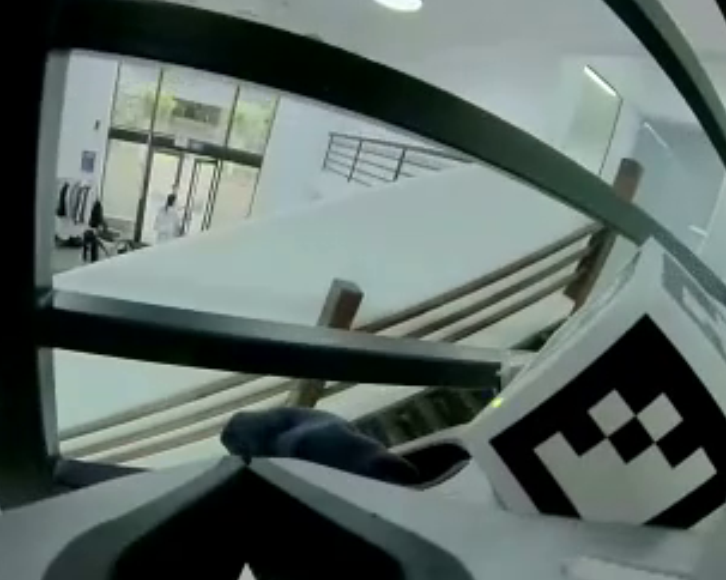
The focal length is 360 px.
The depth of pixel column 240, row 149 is 7.10 metres.
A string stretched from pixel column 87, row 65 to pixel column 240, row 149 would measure 3.57 metres.
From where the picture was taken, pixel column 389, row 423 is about 2.38 metres away.
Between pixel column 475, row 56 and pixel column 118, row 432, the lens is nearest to pixel column 118, row 432.
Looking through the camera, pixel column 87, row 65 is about 4.75 metres away.
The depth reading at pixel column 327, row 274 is 1.95 metres.
